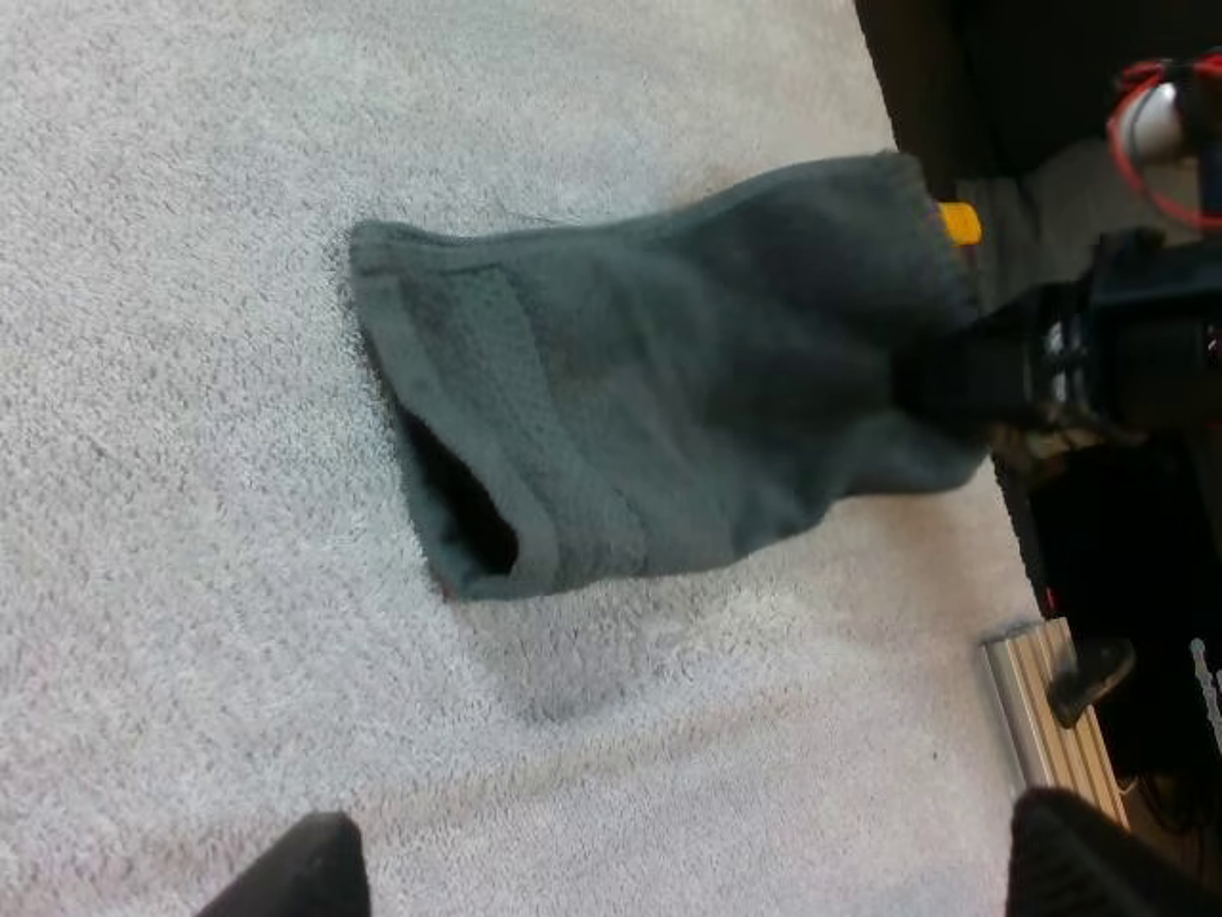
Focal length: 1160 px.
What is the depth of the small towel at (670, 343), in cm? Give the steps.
Physical size ≈ 13.8 cm
Endpoints: (653, 217), (701, 567)
Size in the image = √((701 - 653)² + (567 - 217)²) = 353 px
Depth = focal length · physical size / size in the image = 1160 · 13.8 / 353 = 45.3 cm
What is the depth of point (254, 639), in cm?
29.6
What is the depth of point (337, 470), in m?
0.33
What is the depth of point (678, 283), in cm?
44.4
